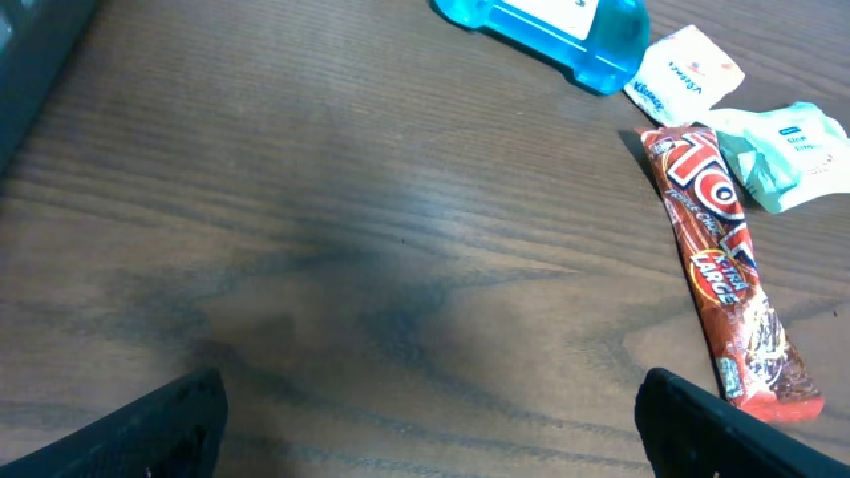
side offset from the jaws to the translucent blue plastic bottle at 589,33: 3.8 inches right
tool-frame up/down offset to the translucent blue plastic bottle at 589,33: 2.8 inches up
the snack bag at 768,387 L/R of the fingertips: right
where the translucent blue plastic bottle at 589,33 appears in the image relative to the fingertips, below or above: above
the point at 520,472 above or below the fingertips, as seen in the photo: below
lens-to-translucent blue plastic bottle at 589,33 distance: 10.1 inches
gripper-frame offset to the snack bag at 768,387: 6.8 inches right, 3.5 inches down, 3.5 inches forward
